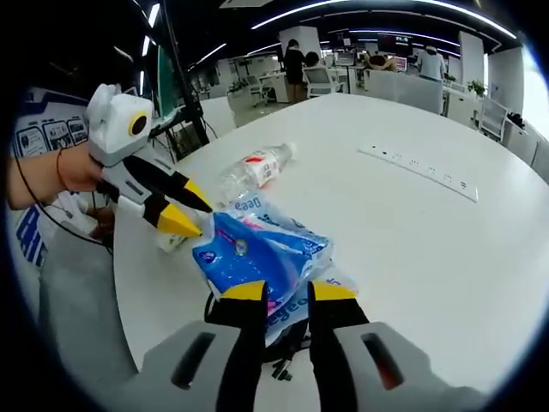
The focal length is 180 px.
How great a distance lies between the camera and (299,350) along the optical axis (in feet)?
0.420

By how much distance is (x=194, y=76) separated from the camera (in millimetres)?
3853

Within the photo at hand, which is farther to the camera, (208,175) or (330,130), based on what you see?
(330,130)

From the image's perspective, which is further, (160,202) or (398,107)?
(398,107)

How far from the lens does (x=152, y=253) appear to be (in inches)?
9.87

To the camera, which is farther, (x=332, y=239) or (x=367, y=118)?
(x=367, y=118)

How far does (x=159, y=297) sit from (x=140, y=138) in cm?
21.3

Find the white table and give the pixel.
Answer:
(446,257)

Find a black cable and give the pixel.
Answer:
(283, 347)

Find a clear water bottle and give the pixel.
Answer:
(258, 167)

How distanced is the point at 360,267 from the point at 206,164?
0.436m

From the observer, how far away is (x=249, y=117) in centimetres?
345.1

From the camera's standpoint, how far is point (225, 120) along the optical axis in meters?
1.886

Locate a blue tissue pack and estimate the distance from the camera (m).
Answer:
(262, 249), 0.168 m

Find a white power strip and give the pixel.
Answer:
(419,166)

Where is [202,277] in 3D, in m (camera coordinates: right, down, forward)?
(-0.108, 0.103, 0.208)

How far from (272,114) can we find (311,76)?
2.168 metres

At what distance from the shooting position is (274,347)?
12.6cm

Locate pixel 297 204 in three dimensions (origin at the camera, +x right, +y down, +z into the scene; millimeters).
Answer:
(21, 6, 278)

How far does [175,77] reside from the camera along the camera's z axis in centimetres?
45.3

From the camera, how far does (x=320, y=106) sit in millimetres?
686

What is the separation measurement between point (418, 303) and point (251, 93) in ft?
16.665
